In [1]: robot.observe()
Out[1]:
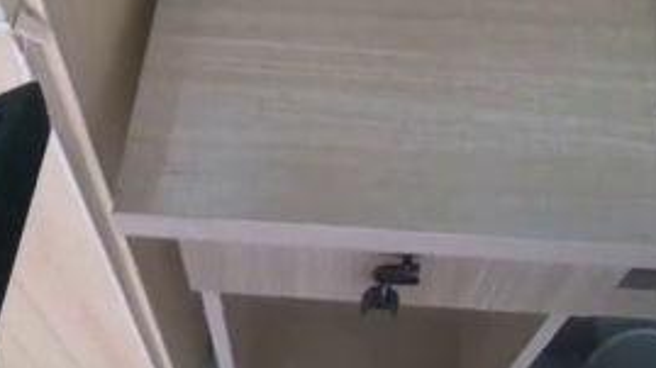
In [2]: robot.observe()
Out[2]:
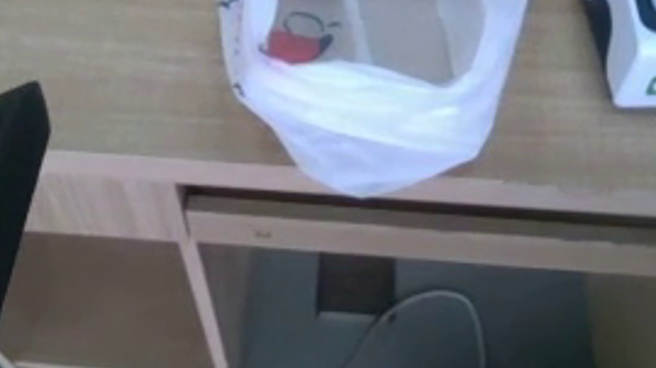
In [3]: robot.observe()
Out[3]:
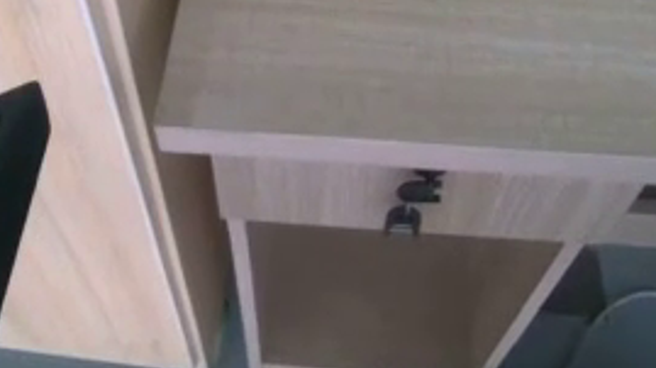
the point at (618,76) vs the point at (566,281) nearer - the point at (618,76)
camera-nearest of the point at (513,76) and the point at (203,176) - the point at (513,76)
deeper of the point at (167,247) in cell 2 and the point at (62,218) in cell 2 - the point at (167,247) in cell 2
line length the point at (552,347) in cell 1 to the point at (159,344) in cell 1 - 62 centimetres
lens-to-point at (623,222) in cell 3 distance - 61 centimetres
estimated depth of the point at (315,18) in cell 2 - 54 centimetres
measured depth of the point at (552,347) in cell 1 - 119 centimetres
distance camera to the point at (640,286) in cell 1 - 57 centimetres
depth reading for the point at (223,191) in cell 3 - 58 centimetres
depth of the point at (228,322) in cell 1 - 71 centimetres
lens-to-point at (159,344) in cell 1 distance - 81 centimetres
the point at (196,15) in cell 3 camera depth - 53 centimetres
